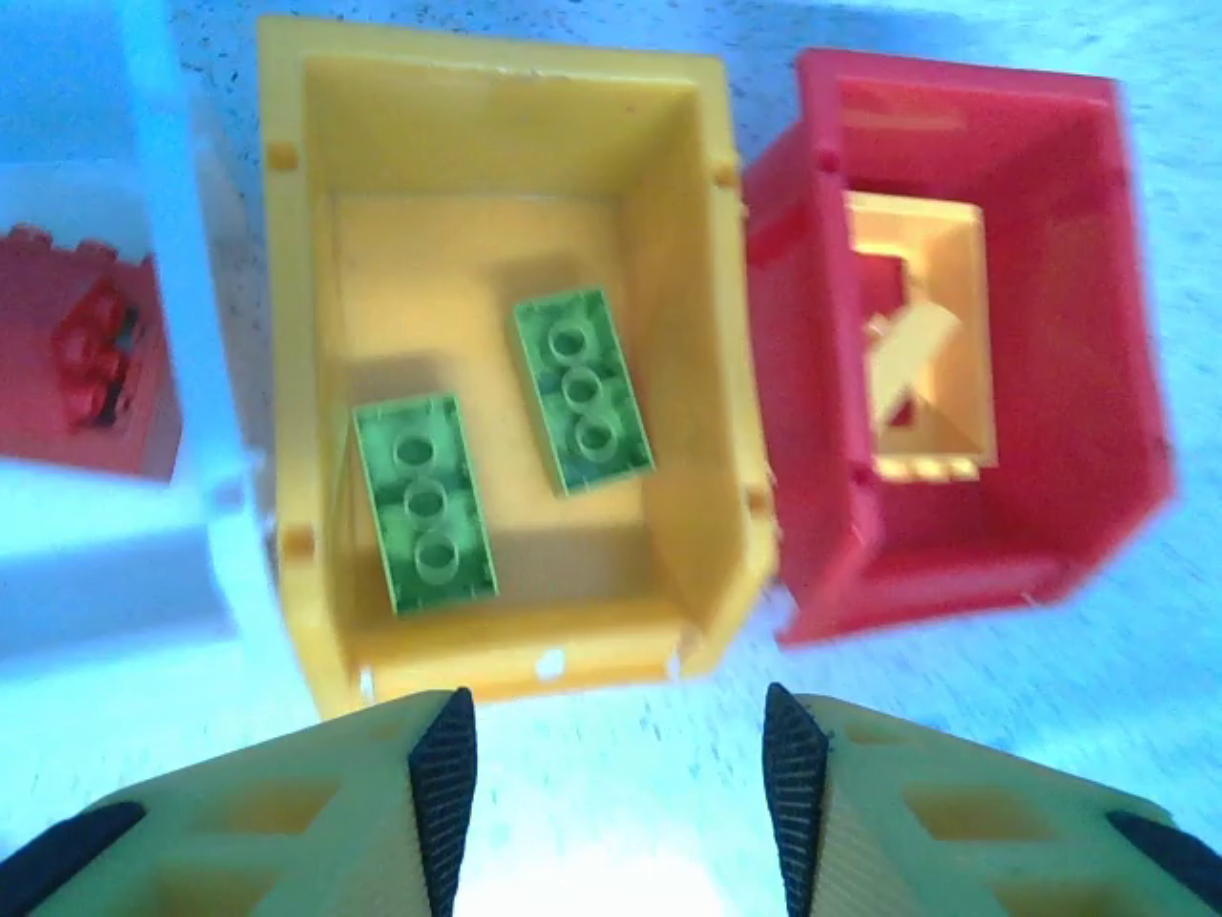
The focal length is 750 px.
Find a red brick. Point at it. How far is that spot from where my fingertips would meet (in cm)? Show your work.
Where the fingertips would meet: at (620, 730), depth ≈ 9.3 cm
Red brick: at (77, 373), depth ≈ 18.6 cm
Forward = object depth − fingertip depth = 18.6 − 9.3 = 9.3 cm
Right of the fingertips ≈ -13.6 cm
Down from the fingertips ≈ -5.5 cm
Total distance = √(forward² + right² + down²) = √(9.3² + (-13.6)² + (-5.5)²) = 17.4 cm
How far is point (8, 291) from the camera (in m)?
0.177
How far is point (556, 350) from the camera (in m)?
0.244
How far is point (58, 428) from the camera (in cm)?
18.7
